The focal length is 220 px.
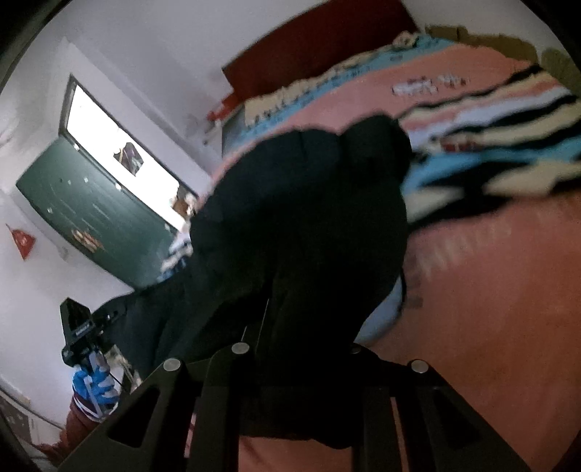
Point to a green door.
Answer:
(90, 210)

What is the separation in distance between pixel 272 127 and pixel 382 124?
0.908 meters

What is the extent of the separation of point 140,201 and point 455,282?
2.510m

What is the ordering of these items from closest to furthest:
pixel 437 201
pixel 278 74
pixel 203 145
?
pixel 437 201 < pixel 278 74 < pixel 203 145

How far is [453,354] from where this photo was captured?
11.2 centimetres

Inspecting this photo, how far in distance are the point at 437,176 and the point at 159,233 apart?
2.393m

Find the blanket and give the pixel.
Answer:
[490, 163]

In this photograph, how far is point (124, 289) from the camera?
1.692 meters

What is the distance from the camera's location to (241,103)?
4.960ft

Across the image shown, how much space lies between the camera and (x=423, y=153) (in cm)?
27.1

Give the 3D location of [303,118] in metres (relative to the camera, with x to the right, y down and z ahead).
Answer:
(0.035, -0.522, 0.798)

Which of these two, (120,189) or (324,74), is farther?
(120,189)

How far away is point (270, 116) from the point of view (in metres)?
1.221

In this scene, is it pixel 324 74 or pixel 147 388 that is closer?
pixel 147 388

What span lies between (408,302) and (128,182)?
2559mm

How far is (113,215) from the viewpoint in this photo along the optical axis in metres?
1.601

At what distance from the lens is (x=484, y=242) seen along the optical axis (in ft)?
0.466

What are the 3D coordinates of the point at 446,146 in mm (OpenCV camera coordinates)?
(229, -153, 256)

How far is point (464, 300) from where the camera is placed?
12.7 cm
